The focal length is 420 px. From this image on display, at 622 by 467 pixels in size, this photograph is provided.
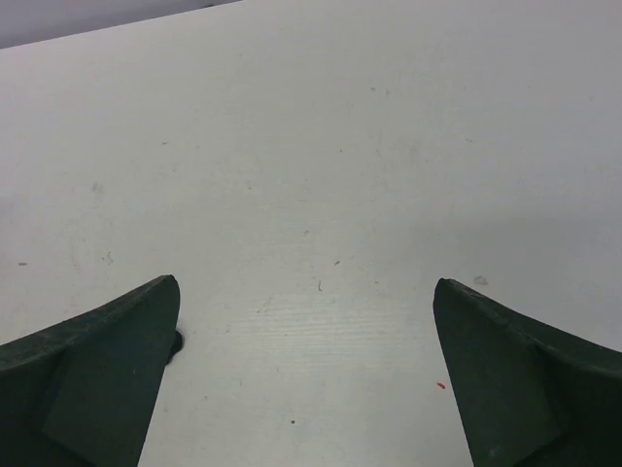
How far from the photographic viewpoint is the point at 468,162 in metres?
0.412

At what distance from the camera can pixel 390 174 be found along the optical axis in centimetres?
42.9

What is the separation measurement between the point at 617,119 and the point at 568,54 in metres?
0.085

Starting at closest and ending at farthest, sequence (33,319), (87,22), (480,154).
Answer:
(480,154) → (33,319) → (87,22)

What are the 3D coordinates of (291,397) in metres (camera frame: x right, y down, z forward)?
(-0.018, 0.150, 0.386)

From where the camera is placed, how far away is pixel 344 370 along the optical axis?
382mm

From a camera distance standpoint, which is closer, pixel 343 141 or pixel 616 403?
pixel 616 403

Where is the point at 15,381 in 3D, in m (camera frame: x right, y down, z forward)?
(-0.048, 0.024, 0.067)

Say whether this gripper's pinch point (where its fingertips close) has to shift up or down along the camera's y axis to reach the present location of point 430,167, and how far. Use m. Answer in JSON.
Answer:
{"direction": "up", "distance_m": 0.084}

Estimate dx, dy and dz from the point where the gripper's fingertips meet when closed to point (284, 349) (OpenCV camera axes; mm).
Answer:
(-23, 92, 252)

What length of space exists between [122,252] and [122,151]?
0.449 ft

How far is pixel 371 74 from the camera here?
1.549 ft

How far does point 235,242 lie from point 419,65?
0.912 ft

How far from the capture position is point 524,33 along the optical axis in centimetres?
44.1

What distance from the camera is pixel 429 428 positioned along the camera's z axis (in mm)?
349

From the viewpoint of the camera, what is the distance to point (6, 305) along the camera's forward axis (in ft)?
1.663

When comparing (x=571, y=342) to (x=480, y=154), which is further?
(x=480, y=154)

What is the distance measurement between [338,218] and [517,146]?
18.7 cm

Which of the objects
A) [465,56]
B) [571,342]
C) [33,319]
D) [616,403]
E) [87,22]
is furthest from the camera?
[87,22]

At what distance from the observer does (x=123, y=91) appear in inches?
22.33

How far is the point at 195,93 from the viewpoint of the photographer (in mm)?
531

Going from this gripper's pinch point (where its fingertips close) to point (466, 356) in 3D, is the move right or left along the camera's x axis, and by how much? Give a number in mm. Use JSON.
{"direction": "right", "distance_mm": 46}

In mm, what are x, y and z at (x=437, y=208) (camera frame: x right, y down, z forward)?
(123, -24, 406)

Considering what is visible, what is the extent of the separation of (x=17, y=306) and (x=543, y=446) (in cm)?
58.2

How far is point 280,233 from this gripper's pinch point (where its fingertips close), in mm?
294

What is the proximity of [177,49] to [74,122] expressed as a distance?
0.567 feet

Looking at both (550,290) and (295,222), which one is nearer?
(550,290)
